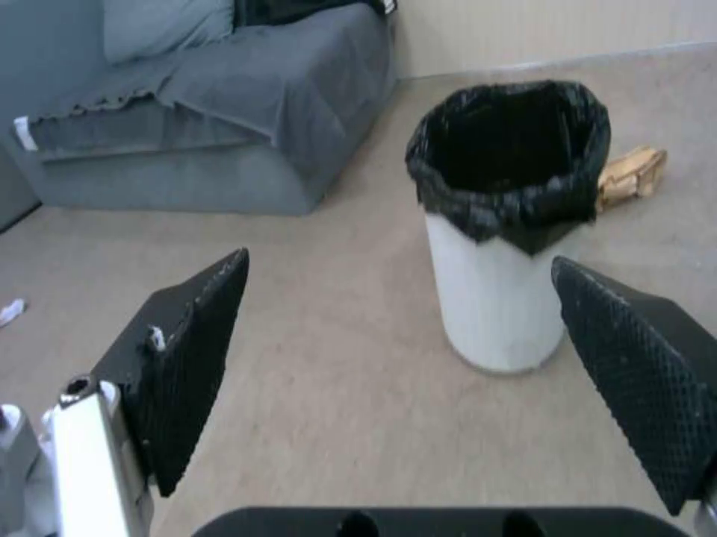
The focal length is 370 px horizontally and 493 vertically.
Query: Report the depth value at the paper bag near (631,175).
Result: Roughly 709 mm.
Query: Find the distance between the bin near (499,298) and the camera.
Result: Roughly 479 mm.
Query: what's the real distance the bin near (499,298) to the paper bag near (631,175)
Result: Roughly 450 mm.
